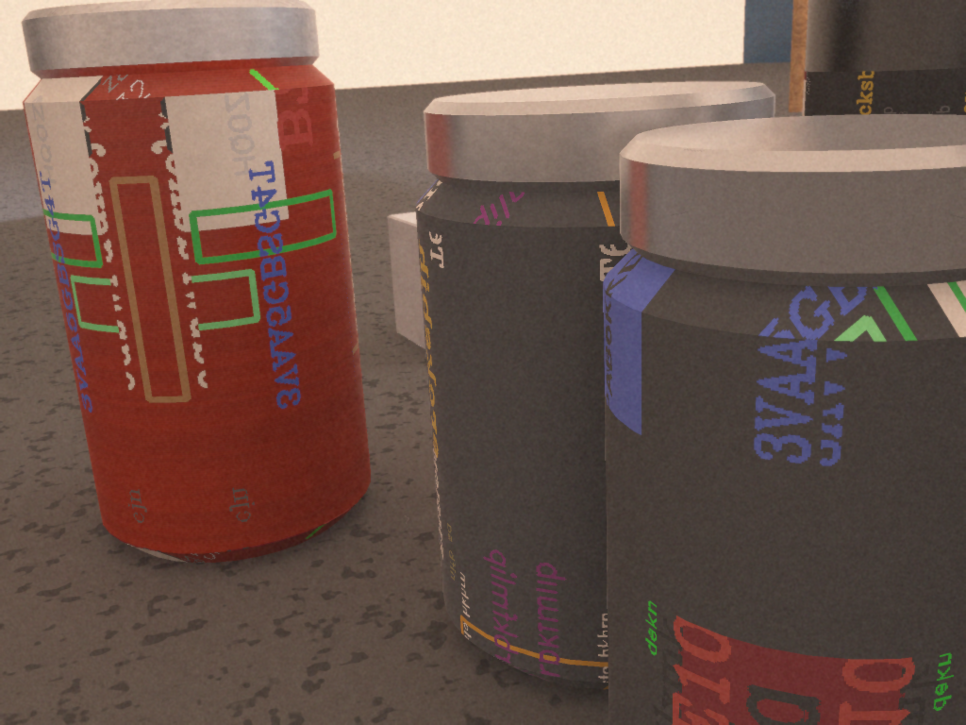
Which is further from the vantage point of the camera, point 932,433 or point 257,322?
point 257,322

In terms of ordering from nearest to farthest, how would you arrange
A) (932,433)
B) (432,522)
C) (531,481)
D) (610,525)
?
(932,433)
(610,525)
(531,481)
(432,522)

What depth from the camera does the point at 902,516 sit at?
11.0cm

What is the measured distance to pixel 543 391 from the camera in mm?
169

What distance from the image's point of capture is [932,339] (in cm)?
10.4

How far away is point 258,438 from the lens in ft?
0.775

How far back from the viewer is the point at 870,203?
10.2 cm

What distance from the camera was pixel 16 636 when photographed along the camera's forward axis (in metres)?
0.221

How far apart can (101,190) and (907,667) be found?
18.5cm

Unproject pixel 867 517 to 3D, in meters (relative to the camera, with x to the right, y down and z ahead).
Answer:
(0.044, 0.018, 0.111)

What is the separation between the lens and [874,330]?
105mm

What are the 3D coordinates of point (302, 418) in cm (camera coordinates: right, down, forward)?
(-4.6, 1.4, 24.2)

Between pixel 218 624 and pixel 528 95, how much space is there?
0.137m

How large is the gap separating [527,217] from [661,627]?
0.230 feet

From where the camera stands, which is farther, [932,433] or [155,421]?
[155,421]

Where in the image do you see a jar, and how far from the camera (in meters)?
[202,269], 0.221 meters

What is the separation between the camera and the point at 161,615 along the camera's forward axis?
8.90 inches
